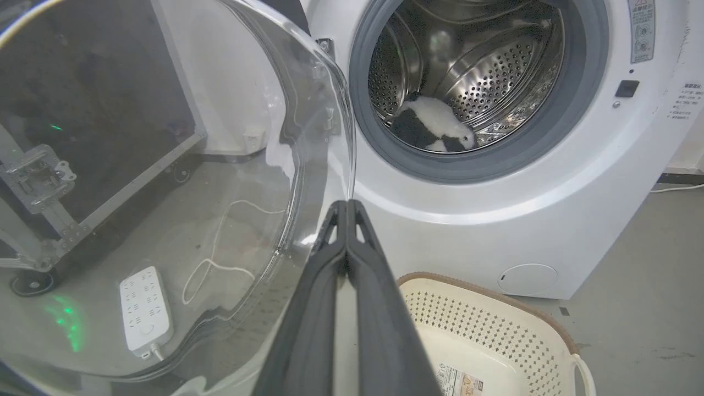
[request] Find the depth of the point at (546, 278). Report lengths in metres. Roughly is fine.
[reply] About 0.54 metres
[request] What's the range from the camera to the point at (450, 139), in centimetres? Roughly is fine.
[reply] About 61 centimetres
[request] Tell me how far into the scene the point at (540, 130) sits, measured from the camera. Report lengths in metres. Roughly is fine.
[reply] About 0.40 metres
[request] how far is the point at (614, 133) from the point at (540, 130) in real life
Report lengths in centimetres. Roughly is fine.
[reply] About 10 centimetres
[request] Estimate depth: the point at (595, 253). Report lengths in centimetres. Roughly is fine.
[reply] About 48 centimetres
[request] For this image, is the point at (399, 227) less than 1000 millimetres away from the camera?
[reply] Yes
